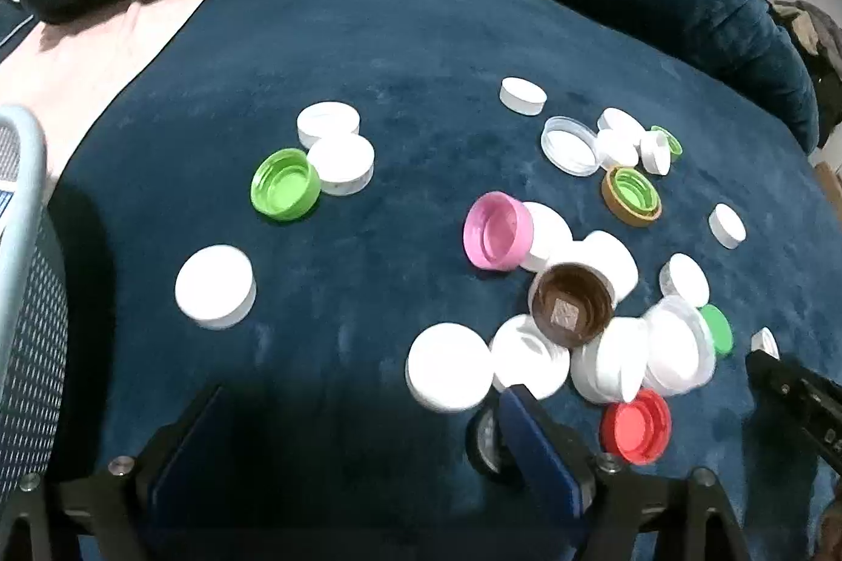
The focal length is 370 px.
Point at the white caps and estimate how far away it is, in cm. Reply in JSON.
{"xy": [449, 366], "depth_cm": 11.8}
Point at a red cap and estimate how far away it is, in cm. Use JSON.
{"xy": [634, 426], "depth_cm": 10.8}
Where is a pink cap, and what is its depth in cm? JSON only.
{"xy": [495, 239], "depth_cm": 13.9}
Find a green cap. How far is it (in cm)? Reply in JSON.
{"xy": [286, 184], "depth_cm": 15.2}
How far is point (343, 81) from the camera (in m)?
0.20
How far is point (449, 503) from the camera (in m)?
0.11
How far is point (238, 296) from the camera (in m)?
0.13
